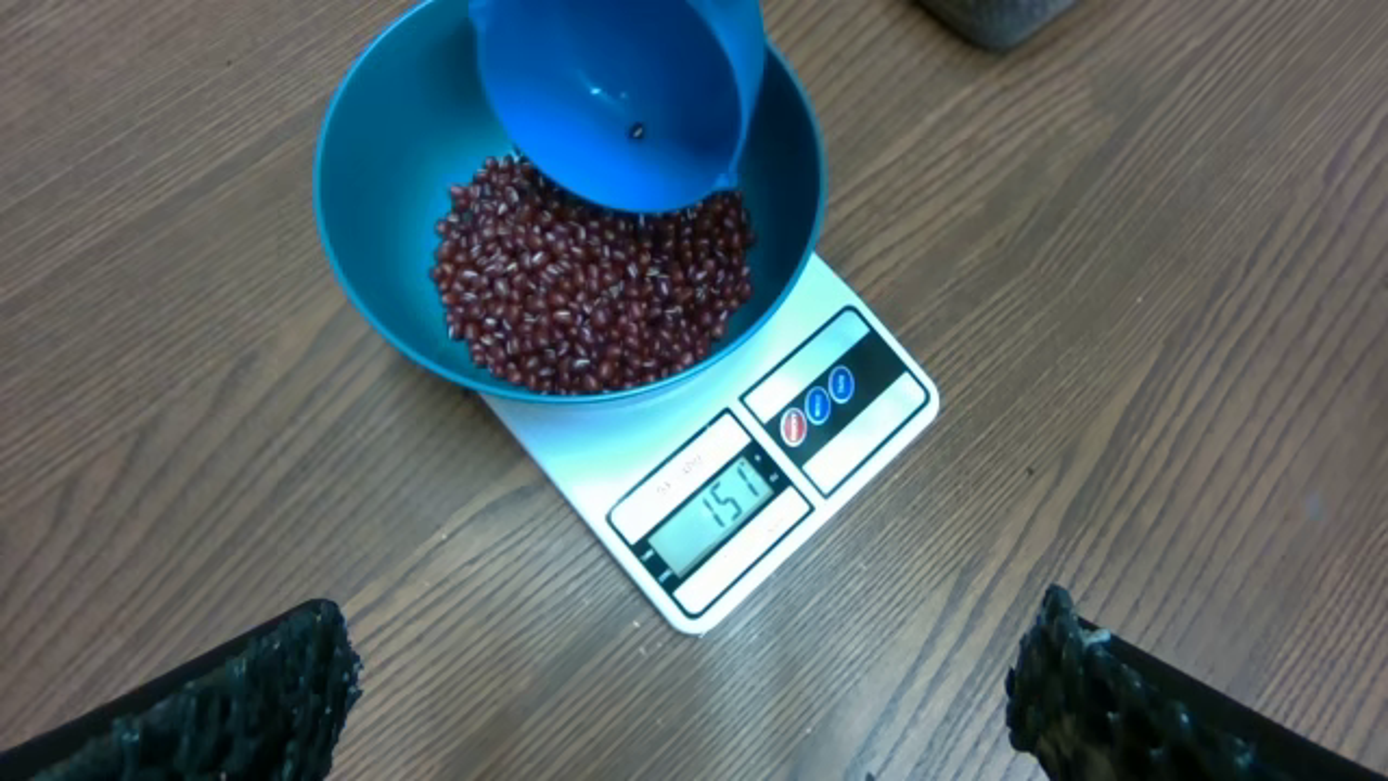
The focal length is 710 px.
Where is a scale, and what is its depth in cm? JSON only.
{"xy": [705, 469], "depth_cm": 28.9}
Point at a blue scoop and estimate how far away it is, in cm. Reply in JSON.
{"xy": [619, 77], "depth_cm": 23.1}
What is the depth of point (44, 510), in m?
0.286
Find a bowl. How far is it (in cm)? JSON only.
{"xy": [413, 129], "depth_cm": 26.7}
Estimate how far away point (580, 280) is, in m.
0.270
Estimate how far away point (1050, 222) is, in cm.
35.6
